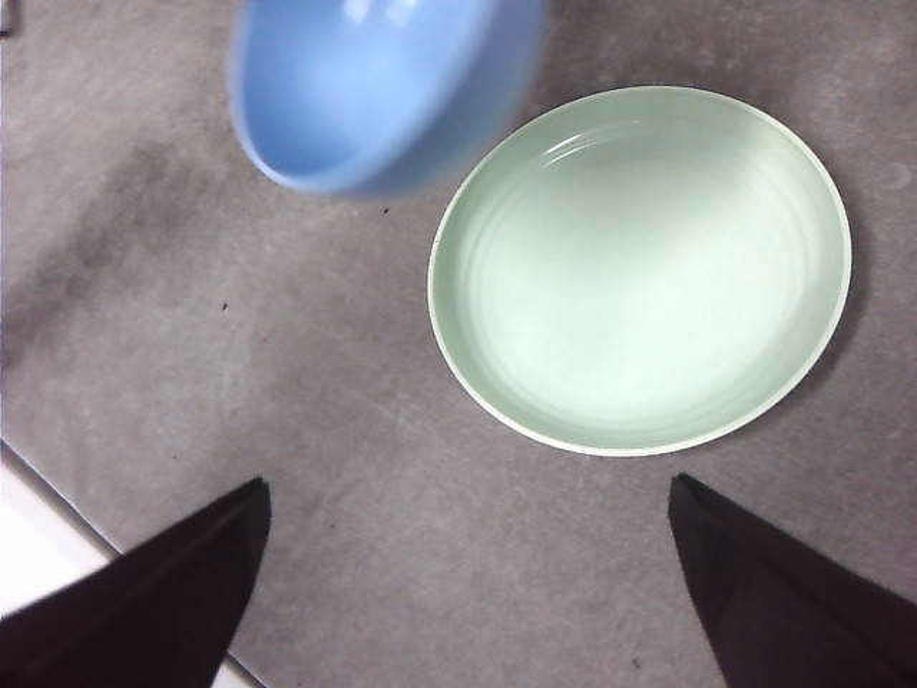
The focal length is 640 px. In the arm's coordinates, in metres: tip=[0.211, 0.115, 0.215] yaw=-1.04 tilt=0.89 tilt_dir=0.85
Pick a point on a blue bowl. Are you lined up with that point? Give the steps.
Blue bowl: pixel (361, 96)
Going straight down, the gripper lands at: (622, 593)
Error right in the picture ≈ -0.089 m
Error up in the picture ≈ 0.217 m
Picture right, in the arm's axes = (cos(yaw), sin(yaw)) = (cos(-1.04), sin(-1.04)) = (0.506, -0.862)
Picture up, in the arm's axes = (-sin(yaw), cos(yaw)) = (0.862, 0.506)
Move = error right · picture right + error up · picture up = -0.089 · (0.506, -0.862) + 0.217 · (0.862, 0.506) = (0.142, 0.187) m
Goal = tip + move = (0.211, 0.115) + (0.142, 0.187) = (0.353, 0.302) m
Distance to move = √(0.142² + 0.187²) = 0.235 m
Lined up (within 0.02 m)? 0.235 ≥ 0.02, so no
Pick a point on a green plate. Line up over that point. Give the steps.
Green plate: pixel (641, 258)
Going straight down, the gripper lands at: (622, 593)
Error right in the picture ≈ 0.027 m
Error up in the picture ≈ 0.160 m
Picture right, in the arm's axes = (cos(yaw), sin(yaw)) = (cos(-1.04), sin(-1.04)) = (0.506, -0.862)
Picture up, in the arm's axes = (-sin(yaw), cos(yaw)) = (0.862, 0.506)
Move = error right · picture right + error up · picture up = 0.027 · (0.506, -0.862) + 0.160 · (0.862, 0.506) = (0.152, 0.058) m
Goal = tip + move = (0.211, 0.115) + (0.152, 0.058) = (0.363, 0.173) m
Distance to move = √(0.152² + 0.058²) = 0.163 m
Lined up before moving (within 0.02 m)? 0.163 ≥ 0.02, so no
